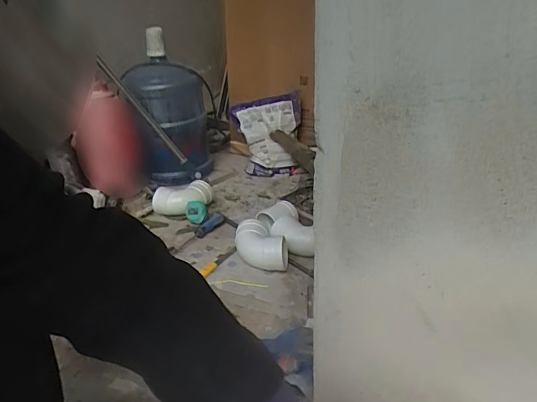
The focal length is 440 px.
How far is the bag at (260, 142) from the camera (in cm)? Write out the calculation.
Endpoints: (267, 97), (267, 176)
True span ≈ 27.7 cm
Span in pixels = 176 − 97 = 79 px
Depth = focal length × true span / span in pixels = 440 × 27.7 / 79 = 154.3 cm
